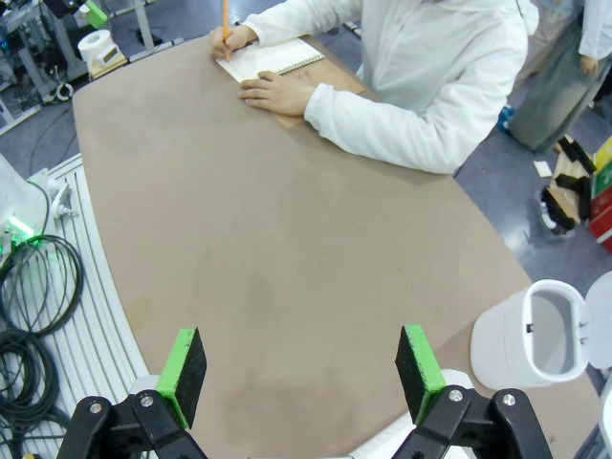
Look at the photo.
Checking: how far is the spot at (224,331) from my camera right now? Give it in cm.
The depth is 46 centimetres.

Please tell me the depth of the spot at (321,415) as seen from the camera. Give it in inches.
About 16 inches.

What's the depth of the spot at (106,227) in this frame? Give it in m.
About 0.51 metres.

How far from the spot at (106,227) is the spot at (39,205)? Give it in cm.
Looks like 32 centimetres.

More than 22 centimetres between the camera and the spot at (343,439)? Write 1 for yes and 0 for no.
1

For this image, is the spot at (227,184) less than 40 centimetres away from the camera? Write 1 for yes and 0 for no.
0

